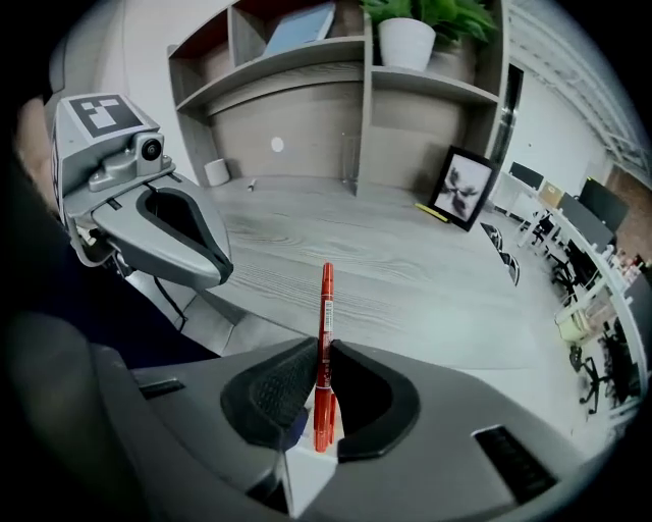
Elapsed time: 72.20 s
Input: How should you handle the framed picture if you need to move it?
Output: I should grip it gently by the frame's edge and keep it steady so that it doesn't tip over or get scratched.
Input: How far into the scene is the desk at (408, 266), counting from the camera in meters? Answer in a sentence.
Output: It's roughly 0.198 m from the lens.
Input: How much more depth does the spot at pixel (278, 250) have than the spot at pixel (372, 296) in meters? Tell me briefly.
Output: Around 0.057 m, I think.
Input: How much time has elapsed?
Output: The elapsed time is 72.20 s.
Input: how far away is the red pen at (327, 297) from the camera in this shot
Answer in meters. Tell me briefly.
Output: 0.123 m.
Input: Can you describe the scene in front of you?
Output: My gripper is over a pale wood-grain desk with a shelf unit at the back, holding a potted plant and a flat blue item. A framed picture stands on the desk, and another gripper-like device with a camera is on the left. An office area with desks and chairs can be seen in the background on the right.
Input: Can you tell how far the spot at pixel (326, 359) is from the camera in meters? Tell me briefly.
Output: Somewhere near 0.107 m.
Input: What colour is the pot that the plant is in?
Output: The plant's pot is white.
